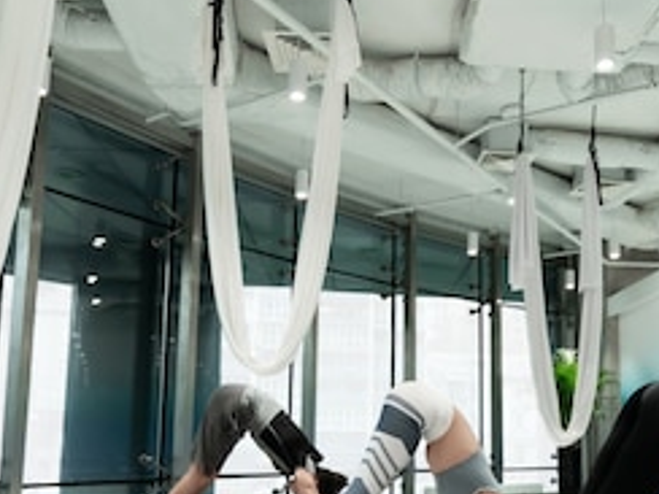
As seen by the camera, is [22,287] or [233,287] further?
[22,287]

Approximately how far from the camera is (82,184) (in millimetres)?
7245

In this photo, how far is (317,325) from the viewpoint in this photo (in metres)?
8.91

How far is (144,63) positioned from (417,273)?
534 centimetres

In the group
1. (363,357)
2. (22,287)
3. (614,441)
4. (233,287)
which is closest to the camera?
(614,441)

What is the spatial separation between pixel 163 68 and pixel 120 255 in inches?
83.2

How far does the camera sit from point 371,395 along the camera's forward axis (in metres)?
9.13

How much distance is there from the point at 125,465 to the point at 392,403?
444 cm

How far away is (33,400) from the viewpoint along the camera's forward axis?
6.26 metres

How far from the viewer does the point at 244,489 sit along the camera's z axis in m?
7.82

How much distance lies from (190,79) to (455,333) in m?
5.64

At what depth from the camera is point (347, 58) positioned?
14.5 ft

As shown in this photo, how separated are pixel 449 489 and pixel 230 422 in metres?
1.81

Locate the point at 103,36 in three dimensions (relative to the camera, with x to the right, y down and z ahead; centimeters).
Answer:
(-158, -147, 588)

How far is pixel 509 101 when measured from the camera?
7151 millimetres

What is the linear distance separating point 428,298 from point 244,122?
4100mm

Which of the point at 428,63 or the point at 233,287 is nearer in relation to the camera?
the point at 233,287

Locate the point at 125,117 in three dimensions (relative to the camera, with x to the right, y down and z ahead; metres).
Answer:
(-1.79, -1.12, 7.26)

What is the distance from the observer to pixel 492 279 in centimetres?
1063

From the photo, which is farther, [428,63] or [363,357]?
[363,357]

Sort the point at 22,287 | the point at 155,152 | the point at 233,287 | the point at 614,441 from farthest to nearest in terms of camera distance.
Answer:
1. the point at 155,152
2. the point at 22,287
3. the point at 233,287
4. the point at 614,441

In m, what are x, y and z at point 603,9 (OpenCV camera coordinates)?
(1.81, -1.52, 4.96)

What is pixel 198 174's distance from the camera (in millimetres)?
7725
